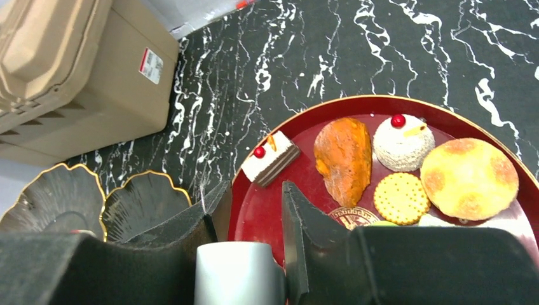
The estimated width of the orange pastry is 5.9 cm.
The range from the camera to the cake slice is 31.1 cm.
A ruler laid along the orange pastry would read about 9.5 cm.
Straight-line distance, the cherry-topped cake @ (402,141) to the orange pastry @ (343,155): 5.7 cm.
